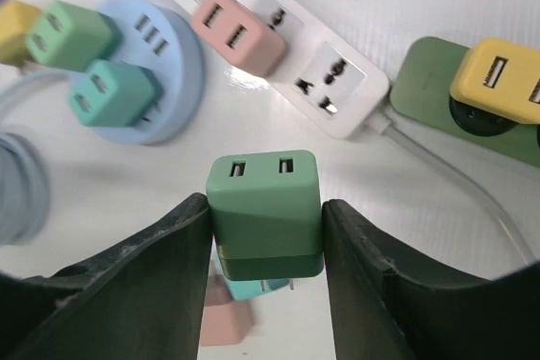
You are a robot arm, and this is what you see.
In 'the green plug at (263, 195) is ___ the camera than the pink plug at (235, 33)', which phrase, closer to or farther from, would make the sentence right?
closer to
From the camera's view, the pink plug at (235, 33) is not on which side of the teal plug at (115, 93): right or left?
left
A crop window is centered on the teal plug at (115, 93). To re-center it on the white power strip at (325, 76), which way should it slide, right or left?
right
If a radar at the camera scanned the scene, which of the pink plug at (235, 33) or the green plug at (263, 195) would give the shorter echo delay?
the green plug
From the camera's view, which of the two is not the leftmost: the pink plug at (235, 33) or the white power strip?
the white power strip
